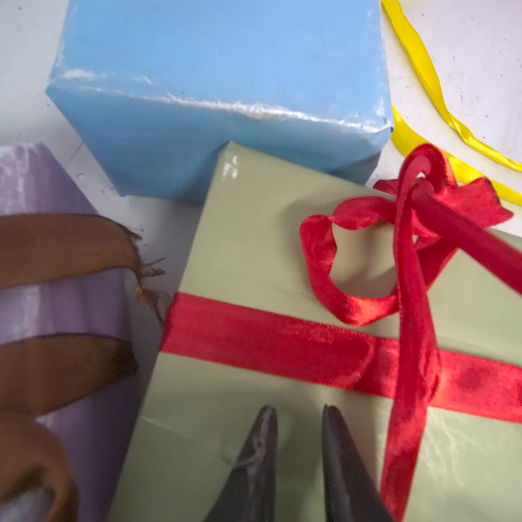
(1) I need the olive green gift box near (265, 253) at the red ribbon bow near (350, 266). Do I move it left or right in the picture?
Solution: right
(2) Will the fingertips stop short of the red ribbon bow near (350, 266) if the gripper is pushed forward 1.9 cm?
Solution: yes
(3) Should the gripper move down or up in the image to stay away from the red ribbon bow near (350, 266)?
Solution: down
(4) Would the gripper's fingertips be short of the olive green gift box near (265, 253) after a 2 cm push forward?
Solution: yes
